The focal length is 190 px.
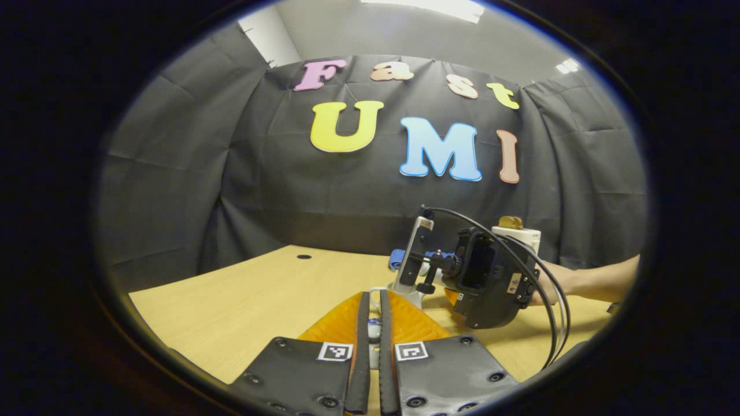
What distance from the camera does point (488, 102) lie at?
0.726m

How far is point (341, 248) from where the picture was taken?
0.798m

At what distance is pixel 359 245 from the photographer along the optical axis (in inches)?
30.95

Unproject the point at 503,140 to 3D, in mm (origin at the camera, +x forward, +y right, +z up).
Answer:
(718, 701, 431)

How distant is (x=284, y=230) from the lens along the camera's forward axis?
0.800 meters

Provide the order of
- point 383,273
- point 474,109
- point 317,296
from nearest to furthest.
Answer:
point 317,296 < point 383,273 < point 474,109

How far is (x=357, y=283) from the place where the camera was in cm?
46.6

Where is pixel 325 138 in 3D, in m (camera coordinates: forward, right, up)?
(0.766, -0.208, 0.382)

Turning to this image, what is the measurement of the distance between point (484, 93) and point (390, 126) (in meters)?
0.698

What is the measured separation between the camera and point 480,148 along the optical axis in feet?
2.378

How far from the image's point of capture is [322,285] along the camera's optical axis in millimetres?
434

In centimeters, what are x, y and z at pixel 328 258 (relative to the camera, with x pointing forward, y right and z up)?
(68.8, -16.6, -20.5)

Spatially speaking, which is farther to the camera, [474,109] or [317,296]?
[474,109]

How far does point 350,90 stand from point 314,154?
473 mm

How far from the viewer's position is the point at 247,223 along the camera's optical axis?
77.1cm

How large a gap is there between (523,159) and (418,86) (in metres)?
0.736

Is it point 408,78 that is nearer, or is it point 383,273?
point 383,273

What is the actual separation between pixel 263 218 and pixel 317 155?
0.422 meters

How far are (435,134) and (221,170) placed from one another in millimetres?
1094

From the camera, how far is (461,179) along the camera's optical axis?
728 millimetres

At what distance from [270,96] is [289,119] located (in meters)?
0.298

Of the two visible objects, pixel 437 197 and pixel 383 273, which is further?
pixel 437 197

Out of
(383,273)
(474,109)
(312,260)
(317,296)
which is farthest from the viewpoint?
(474,109)
